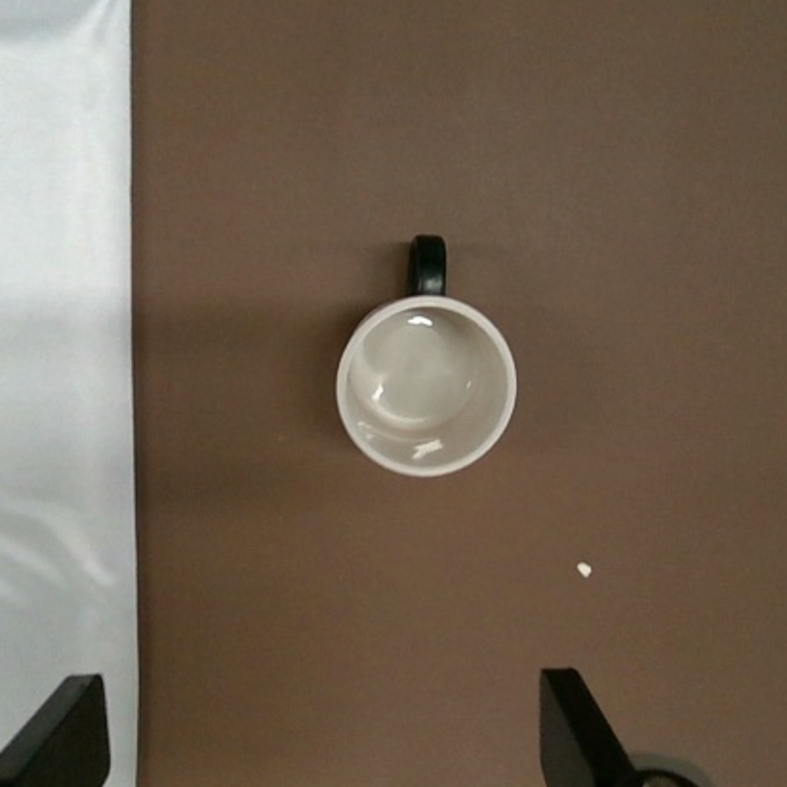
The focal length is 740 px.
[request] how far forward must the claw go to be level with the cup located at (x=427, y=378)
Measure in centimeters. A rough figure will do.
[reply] The cup located at (x=427, y=378) is 31 centimeters ahead.
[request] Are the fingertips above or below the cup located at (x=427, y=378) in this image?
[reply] In the image, the fingertips are below the cup located at (x=427, y=378).
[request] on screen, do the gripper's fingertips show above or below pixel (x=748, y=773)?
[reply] In the picture, the gripper's fingertips are above pixel (x=748, y=773).
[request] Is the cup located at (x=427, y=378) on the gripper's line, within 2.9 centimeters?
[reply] No
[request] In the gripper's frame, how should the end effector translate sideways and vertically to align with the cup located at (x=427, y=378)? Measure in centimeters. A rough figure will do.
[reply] It's 5 centimeters right and 5 centimeters up in the gripper's frame.
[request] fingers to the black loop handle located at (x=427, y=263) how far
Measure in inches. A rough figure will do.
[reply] Close to 12 inches.
